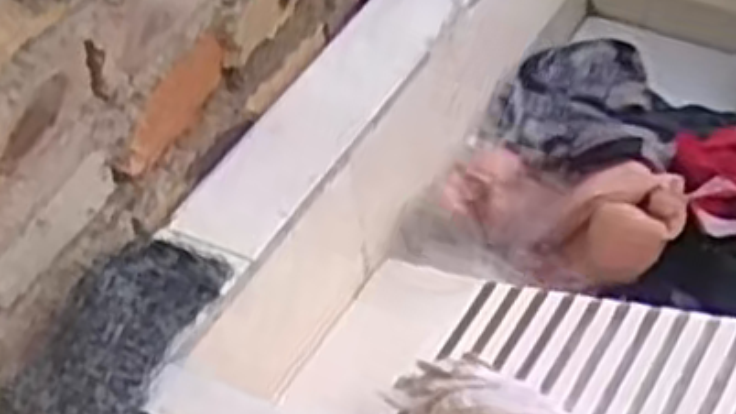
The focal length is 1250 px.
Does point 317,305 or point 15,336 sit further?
point 317,305

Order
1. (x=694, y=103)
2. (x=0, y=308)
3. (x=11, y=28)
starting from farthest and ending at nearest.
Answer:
(x=694, y=103)
(x=0, y=308)
(x=11, y=28)

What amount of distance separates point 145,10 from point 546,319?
0.350 meters

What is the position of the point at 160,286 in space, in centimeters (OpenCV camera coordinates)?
(-11.8, 4.5, 70.7)

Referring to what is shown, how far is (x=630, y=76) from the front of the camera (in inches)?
45.20

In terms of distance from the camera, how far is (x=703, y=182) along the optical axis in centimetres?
95.0

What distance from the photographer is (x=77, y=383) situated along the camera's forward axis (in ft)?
2.146

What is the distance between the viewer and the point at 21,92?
0.649 meters

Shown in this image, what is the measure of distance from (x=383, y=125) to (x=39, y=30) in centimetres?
32.5

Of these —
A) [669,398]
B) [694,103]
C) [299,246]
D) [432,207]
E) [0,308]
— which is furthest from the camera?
[694,103]

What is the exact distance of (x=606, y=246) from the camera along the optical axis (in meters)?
0.933

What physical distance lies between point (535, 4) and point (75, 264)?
70.2 cm

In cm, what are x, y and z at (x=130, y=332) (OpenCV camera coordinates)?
(-12.9, 6.8, 67.7)

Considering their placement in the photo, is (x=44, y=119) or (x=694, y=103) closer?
(x=44, y=119)

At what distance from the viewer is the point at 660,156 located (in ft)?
3.302

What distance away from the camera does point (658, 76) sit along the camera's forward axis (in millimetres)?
1169

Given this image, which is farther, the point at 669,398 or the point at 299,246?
the point at 299,246

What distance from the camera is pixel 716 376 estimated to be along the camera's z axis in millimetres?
772

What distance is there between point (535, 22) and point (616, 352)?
0.567 meters

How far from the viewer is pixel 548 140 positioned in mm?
1062

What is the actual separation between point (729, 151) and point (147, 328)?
0.501 m

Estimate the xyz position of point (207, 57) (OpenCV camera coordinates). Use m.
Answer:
(-0.103, -0.096, 0.819)

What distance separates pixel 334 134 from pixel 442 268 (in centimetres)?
13.7
